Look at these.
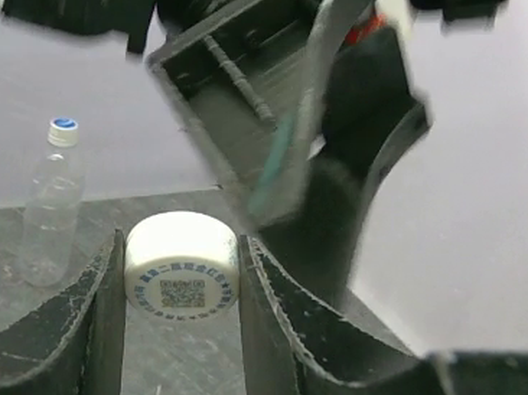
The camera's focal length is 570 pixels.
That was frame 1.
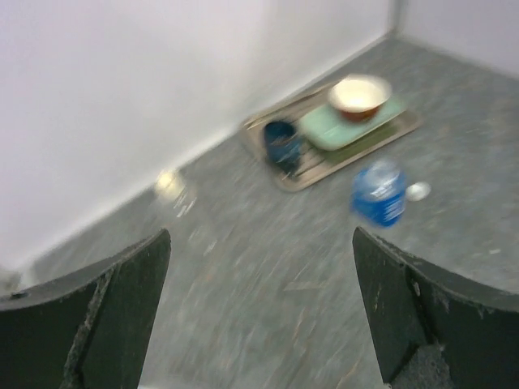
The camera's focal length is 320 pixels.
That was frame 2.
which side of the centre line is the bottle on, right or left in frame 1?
left
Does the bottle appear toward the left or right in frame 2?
right
